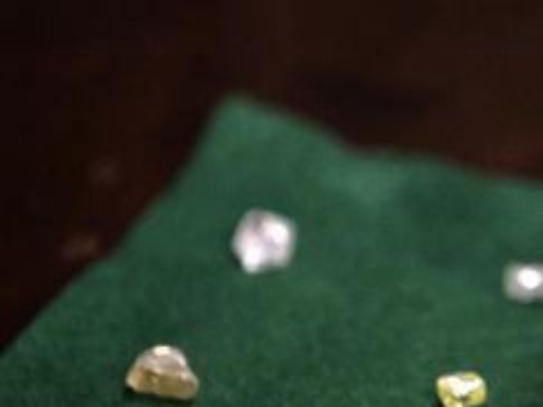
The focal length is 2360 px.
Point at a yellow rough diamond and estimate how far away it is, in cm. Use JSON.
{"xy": [164, 374], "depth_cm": 47.4}
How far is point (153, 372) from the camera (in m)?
0.475
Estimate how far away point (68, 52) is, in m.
0.633
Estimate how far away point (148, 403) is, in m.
0.476
